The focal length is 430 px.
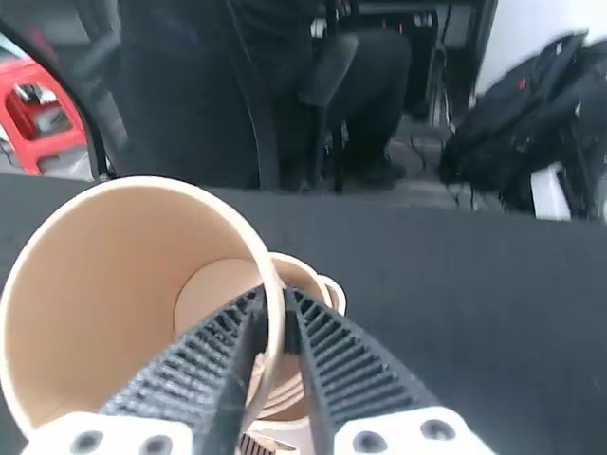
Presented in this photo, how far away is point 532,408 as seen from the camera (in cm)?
32.8

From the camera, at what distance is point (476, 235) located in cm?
43.1

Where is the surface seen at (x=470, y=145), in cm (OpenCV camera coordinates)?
(45.5, -24.0, 124.7)

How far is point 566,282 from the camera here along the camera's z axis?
0.390 m

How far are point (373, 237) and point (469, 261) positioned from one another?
0.312ft

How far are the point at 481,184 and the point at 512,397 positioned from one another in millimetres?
1028

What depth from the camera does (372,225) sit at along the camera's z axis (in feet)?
1.477

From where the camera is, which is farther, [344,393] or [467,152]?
[467,152]

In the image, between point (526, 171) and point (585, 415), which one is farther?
point (526, 171)

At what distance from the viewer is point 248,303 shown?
121 millimetres

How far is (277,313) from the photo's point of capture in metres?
0.123

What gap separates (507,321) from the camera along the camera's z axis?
14.64 inches

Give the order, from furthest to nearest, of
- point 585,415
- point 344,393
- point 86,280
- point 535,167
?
1. point 535,167
2. point 585,415
3. point 86,280
4. point 344,393

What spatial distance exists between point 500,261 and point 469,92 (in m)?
1.442

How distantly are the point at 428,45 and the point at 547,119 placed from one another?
71.4 centimetres

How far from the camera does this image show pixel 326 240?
442 millimetres

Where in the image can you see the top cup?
(115, 284)

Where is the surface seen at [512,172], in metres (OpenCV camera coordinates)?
(0.522, -0.145, 1.132)
